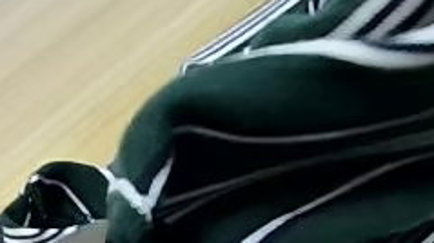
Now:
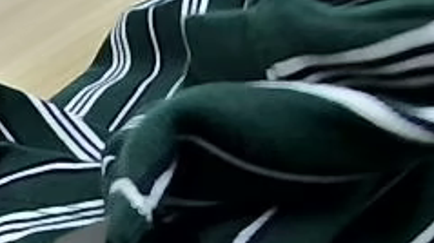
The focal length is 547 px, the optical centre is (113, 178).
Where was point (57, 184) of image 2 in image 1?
hidden
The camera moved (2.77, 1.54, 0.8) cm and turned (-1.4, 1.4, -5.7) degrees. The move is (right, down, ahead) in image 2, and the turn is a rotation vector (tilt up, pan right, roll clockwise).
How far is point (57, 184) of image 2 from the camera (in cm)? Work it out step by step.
Same point in image 1: hidden, so can't triangulate
Estimated depth ≈ 17.6 cm
